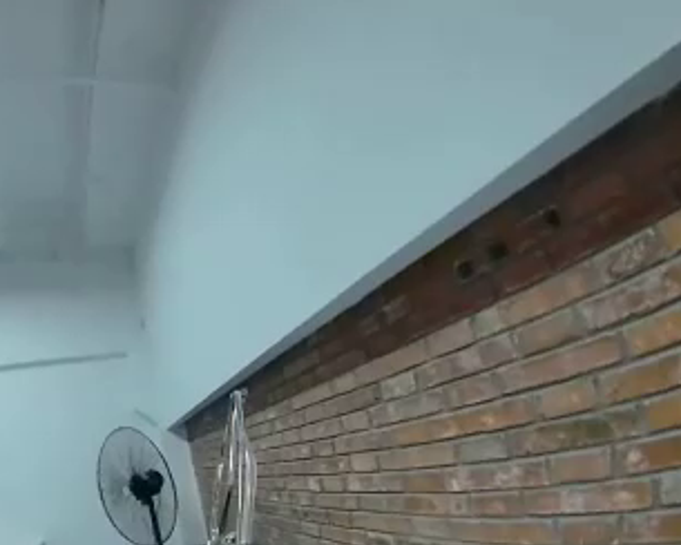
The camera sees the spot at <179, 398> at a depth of 172 centimetres.
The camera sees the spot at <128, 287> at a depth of 250 centimetres.
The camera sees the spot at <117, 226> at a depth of 240 centimetres.
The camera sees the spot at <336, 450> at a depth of 94 centimetres.
